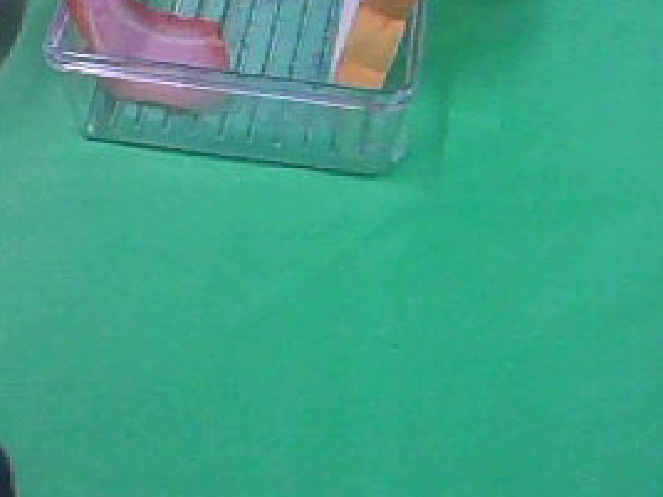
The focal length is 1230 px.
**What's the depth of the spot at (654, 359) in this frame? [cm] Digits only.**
42.1

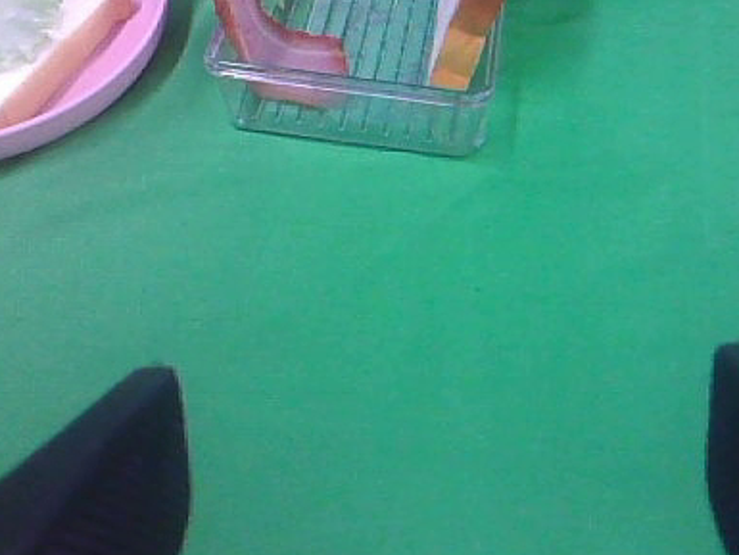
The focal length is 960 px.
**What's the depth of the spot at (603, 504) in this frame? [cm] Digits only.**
36.6

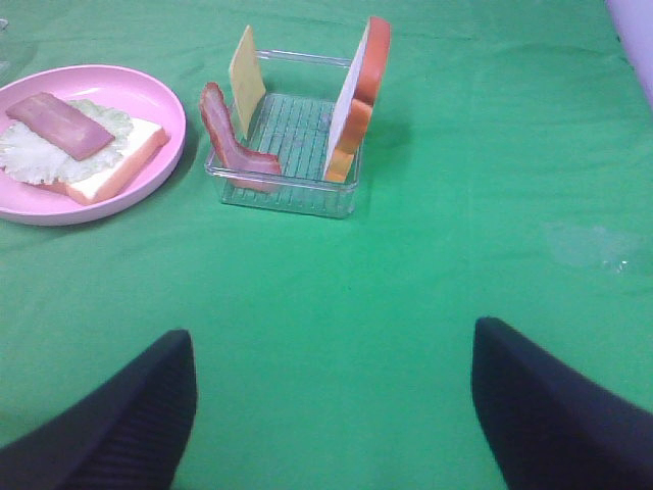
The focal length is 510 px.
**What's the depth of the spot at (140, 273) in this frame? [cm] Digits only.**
41.6

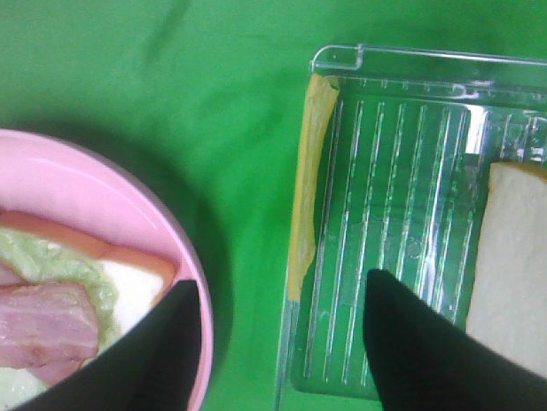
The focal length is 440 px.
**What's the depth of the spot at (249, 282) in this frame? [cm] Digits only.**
25.8

